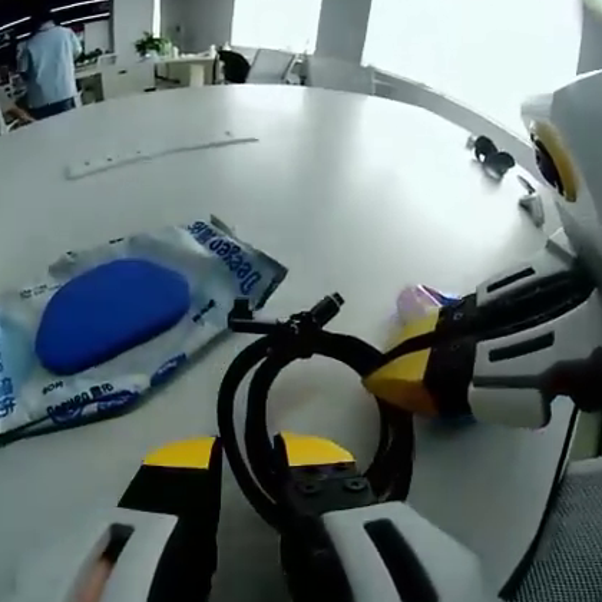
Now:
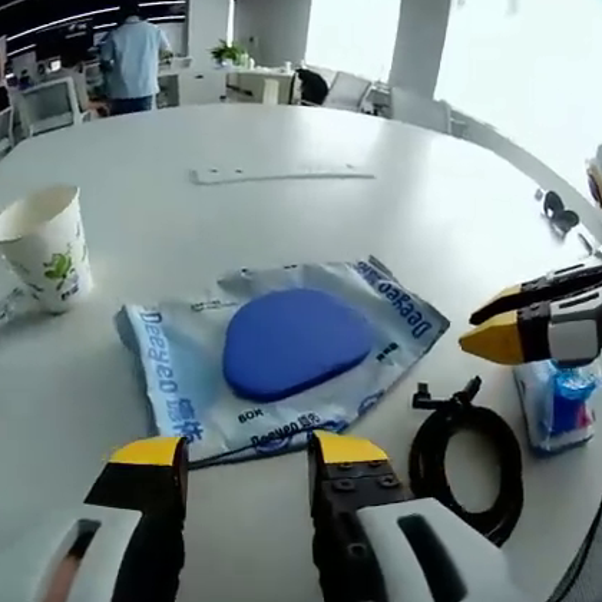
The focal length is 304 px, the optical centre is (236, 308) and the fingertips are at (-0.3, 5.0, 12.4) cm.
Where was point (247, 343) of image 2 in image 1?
[59, 321]
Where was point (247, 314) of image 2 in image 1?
[64, 293]
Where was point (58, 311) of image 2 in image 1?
out of view
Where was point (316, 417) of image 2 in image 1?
[109, 387]
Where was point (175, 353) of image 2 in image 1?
[6, 338]
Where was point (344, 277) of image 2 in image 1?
[173, 241]
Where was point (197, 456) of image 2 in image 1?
[4, 428]
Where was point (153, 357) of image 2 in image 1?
out of view
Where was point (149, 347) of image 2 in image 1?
out of view
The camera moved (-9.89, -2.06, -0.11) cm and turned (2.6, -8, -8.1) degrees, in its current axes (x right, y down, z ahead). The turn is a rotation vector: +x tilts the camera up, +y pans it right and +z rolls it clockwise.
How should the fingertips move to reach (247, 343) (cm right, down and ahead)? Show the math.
Match in image 1: (59, 321)
Lens distortion: too large to triangulate
Depth by eye ≈ 18.9 cm
Right of the camera = (x − centre x) × depth ÷ focal length = (247 − 236) × 18.9 ÷ 304 = 0.7 cm
Down from the camera = (y − centre y) × depth ÷ focal length = (343 − 308) × 18.9 ÷ 304 = 2.2 cm
Offset = (right, down, depth) − fingertips = (0.7, 2.2, 18.9) − (-0.3, 5.0, 12.4) = (1.0, -2.8, 6.5) cm
Would the fingertips close on that exact spot? no
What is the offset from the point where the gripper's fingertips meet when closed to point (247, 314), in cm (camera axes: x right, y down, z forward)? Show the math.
Match in image 1: (64, 293)
Lens distortion: too large to triangulate
Depth by eye ≈ 20.4 cm
Right of the camera = (x − centre x) × depth ÷ focal length = (247 − 236) × 20.4 ÷ 304 = 0.7 cm
Down from the camera = (y − centre y) × depth ÷ focal length = (314 − 308) × 20.4 ÷ 304 = 0.4 cm
Offset = (right, down, depth) − fingertips = (0.7, 0.4, 20.4) − (-0.3, 5.0, 12.4) = (1.0, -4.6, 8.0) cm
Would the fingertips close on that exact spot? no
